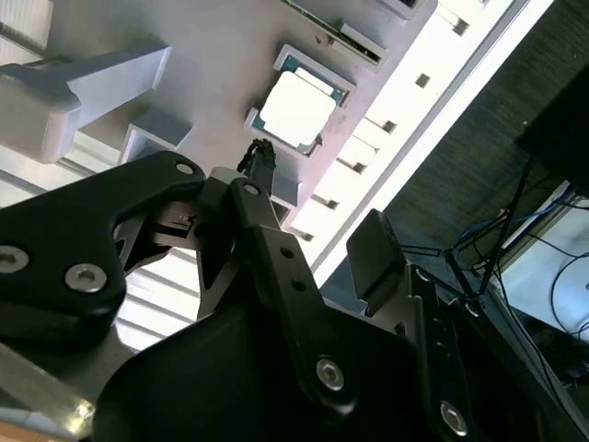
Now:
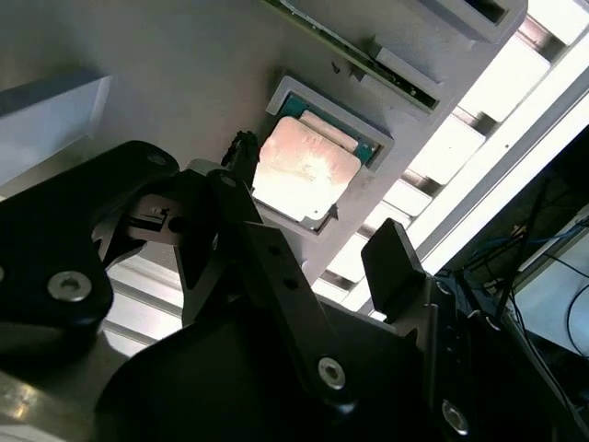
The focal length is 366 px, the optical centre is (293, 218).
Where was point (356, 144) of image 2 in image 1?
[332, 89]
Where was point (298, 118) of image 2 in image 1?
[294, 72]
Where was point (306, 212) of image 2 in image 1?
[300, 139]
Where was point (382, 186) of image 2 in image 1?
[352, 122]
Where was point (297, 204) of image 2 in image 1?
[294, 132]
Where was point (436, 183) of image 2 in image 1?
[391, 123]
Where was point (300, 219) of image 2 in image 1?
[296, 145]
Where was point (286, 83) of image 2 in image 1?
[286, 49]
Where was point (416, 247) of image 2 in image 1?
[380, 172]
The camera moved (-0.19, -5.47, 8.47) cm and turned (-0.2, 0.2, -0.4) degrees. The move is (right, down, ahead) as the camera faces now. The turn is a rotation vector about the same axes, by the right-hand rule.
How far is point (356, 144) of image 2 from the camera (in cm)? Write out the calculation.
Match in image 1: (332, 89)
Lens distortion: small
Without the rotation = (332, 89) rotated by (0.2, -0.2, 0.4) degrees = (332, 88)
Parallax in y = 88 - 144 = -56 px
Pixels from centre = 88 - 218 = -130 px
Depth = (focal length * move down - pixels from centre * move ahead) / parallax = (366 * (-5.47) - (-130) * 8.47) / (-56) = (-2002.02 - (-1101.1)) / (-56) = -900.92 / (-56) = 16.1 cm
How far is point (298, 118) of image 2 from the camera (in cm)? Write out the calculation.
Match in image 1: (294, 72)
Lens distortion: small
Without the rotation = (294, 72) rotated by (0.2, -0.2, 0.4) degrees = (294, 71)
Parallax in y = 71 - 118 = -47 px
Pixels from centre = 71 - 218 = -147 px
Depth = (focal length * move down - pixels from centre * move ahead) / parallax = (366 * (-5.47) - (-147) * 8.47) / (-47) = (-2002.02 - (-1245.09)) / (-47) = -756.93 / (-47) = 16.1 cm
